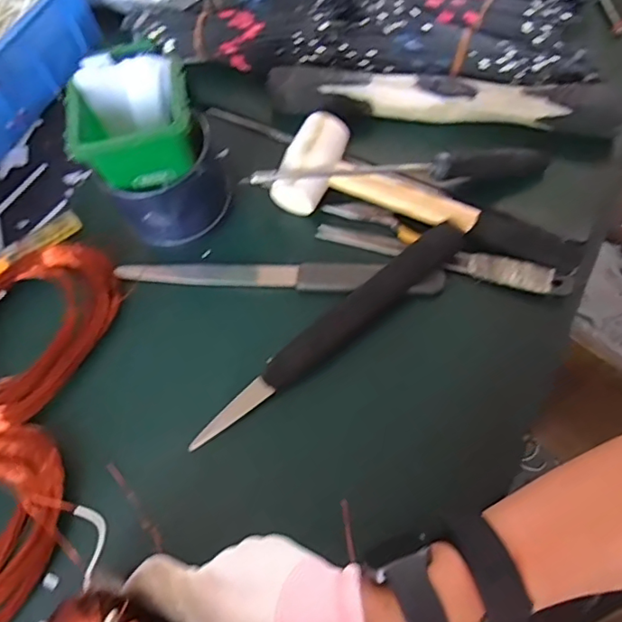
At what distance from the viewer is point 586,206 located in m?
0.460

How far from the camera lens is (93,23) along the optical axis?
591 mm

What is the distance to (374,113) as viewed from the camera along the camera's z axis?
0.508m

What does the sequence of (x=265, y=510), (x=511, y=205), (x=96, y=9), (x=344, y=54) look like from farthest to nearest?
(x=96, y=9) > (x=344, y=54) > (x=511, y=205) > (x=265, y=510)

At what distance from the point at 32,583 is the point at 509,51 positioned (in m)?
0.585

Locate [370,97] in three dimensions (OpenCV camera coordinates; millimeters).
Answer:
(55, -195, 496)

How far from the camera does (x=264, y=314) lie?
1.468 ft

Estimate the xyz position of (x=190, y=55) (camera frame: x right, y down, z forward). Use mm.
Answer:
(-121, -260, 565)

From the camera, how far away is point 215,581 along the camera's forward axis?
0.872 ft

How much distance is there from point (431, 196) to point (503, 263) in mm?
83

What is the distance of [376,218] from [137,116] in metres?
0.209

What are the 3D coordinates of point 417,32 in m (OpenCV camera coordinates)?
(0.104, -0.267, 0.523)

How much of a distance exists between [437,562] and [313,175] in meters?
0.317

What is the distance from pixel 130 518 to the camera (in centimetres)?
38.9

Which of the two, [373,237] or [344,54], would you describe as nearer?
[373,237]

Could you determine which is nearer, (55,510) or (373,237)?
(55,510)

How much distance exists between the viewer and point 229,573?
0.893 ft

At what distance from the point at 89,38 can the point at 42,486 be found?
1.519 feet

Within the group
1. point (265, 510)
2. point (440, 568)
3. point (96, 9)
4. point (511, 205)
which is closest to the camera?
point (440, 568)

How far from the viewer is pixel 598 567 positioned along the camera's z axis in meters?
0.270

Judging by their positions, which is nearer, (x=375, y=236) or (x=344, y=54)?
(x=375, y=236)

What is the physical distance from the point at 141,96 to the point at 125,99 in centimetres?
1.3

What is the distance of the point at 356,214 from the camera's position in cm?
47.3
